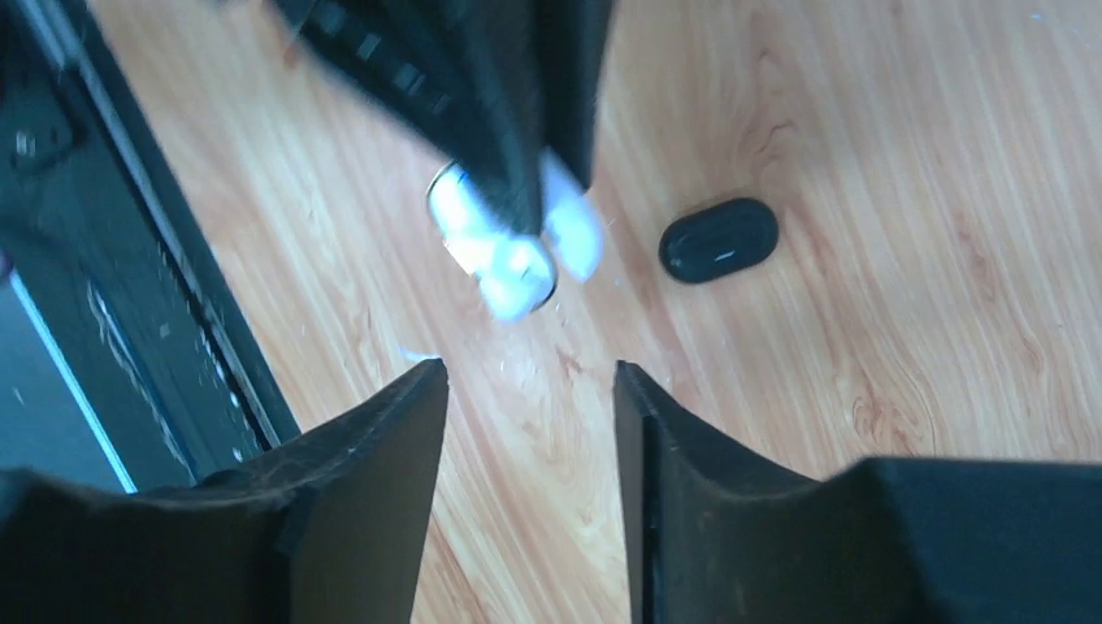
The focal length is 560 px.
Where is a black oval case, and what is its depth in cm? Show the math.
Position in the image: (717, 241)
Edges: (661, 261), (776, 220)
Size in the image = sqrt((776 - 661)^2 + (261 - 220)^2) = 122 px
True size ≈ 6.6 cm
Distance from the camera = focal length * true size / size in the image = 560 * 6.6 / 122 = 30.3 cm
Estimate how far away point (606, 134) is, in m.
0.329
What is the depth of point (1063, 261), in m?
0.303
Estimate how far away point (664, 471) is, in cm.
8.7
